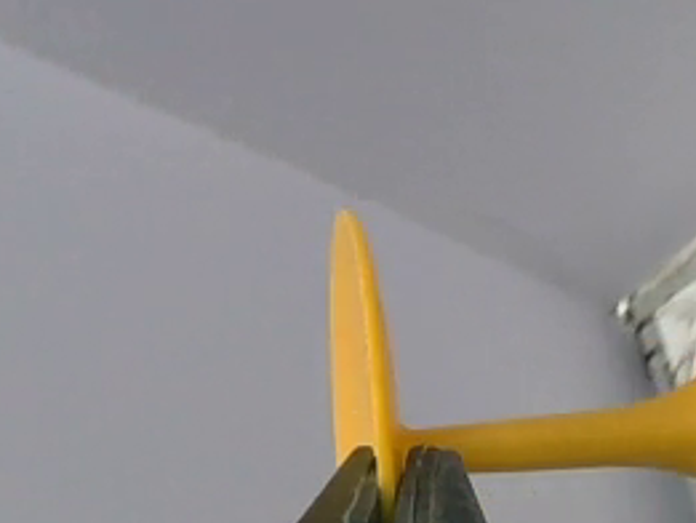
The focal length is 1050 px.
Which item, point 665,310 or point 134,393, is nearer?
point 134,393

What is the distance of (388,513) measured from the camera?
0.391 feet

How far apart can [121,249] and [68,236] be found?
0.029 meters

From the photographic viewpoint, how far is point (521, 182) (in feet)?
2.487

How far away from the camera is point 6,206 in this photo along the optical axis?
0.547m

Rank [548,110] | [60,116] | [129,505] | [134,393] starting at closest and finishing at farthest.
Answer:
[129,505] < [134,393] < [60,116] < [548,110]

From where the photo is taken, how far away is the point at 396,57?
0.670 m

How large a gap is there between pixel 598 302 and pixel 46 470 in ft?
1.736

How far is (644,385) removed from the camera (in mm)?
814

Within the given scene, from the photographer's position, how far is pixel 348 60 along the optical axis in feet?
2.193

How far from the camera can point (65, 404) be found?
0.491 meters

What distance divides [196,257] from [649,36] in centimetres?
32.2

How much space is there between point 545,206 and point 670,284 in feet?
0.420

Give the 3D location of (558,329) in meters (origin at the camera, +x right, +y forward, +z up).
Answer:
(0.164, 0.799, -0.053)

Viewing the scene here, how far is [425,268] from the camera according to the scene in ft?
2.431

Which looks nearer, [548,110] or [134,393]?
[134,393]

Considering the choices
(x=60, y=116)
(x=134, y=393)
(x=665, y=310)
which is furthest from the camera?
(x=665, y=310)

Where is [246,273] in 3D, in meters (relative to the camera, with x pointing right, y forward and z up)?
(-0.058, 0.625, -0.008)

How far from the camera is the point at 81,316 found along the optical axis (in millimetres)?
530

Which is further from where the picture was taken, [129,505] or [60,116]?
[60,116]

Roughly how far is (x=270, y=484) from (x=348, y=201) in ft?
0.858

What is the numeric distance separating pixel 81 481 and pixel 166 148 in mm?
248

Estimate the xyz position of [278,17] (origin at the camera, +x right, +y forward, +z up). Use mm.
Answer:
(-40, 641, 144)
